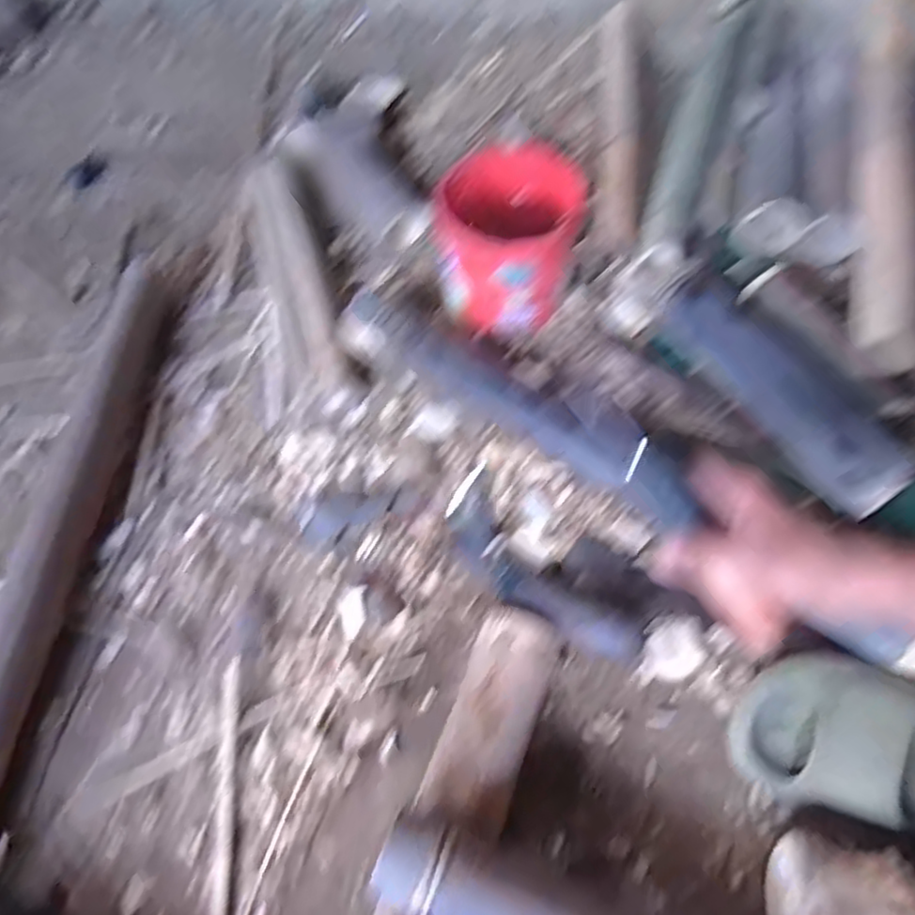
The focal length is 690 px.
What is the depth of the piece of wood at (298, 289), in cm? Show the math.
Endpoints: (267, 157), (328, 394)
Physical span ≈ 28.7 cm
Span in the image = √((328 - 267)² + (394 - 157)²) = 245 px
Depth = focal length × physical span / span in the image = 690 × 28.7 / 245 = 80.8 cm
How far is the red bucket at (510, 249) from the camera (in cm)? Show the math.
Endpoints: (508, 144), (508, 334)
Physical span ≈ 20.1 cm
Span in the image = 334 - 144 = 190 px
Depth = focal length × physical span / span in the image = 690 × 20.1 / 190 = 73.0 cm
